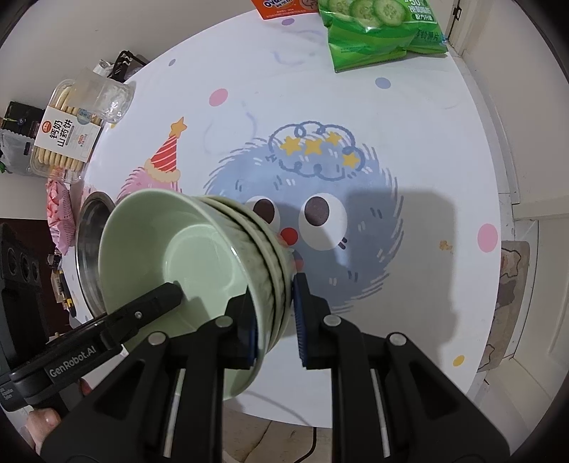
the spot at (210, 123) distance from lens (inches):
8.3
the spot at (174, 93) vs the spot at (146, 196) depth delta (inches):
5.4
the spot at (265, 48) farther than the spot at (379, 216) by (inches):
1.5
measured depth of the spot at (288, 45) (inches):
7.2
the spot at (252, 282) distance from lens (inches):
3.3
distance from the spot at (210, 123) to the spot at (174, 93) (inches):
3.9
